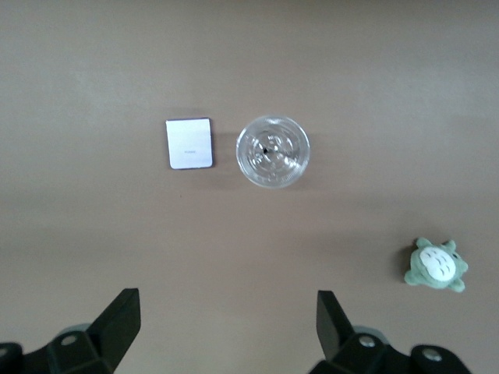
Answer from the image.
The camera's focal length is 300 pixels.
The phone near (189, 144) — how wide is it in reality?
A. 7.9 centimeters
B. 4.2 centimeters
A
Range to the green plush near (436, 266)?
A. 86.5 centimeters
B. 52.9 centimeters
B
